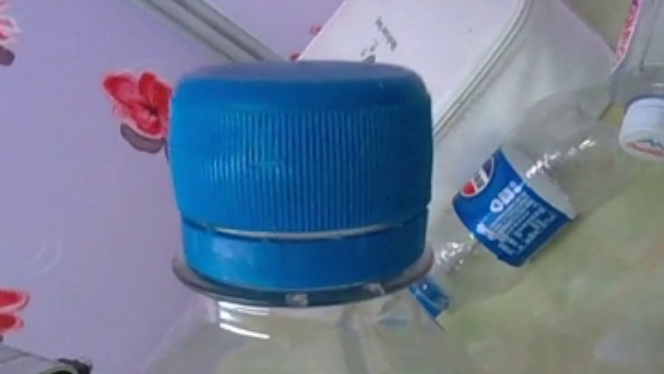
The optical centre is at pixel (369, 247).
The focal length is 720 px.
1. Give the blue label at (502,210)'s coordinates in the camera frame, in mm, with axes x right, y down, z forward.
(71, -20, 385)
